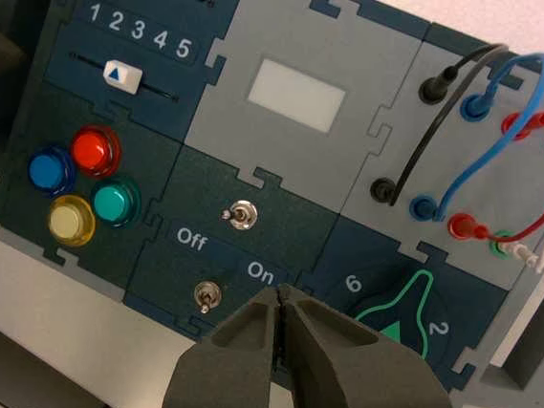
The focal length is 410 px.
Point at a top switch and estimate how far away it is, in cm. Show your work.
Pixel: (122, 75)
Endpoints: (104, 69), (140, 83)
Apparent size = √((140 − 104)² + (83 − 69)²) = 39 px
True size ≈ 2.1 cm
Depth = focal length × true size ÷ apparent size = 410 × 2.1 ÷ 39 = 22.1 cm
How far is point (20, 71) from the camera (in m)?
0.255
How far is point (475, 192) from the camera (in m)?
0.210
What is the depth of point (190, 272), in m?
0.248
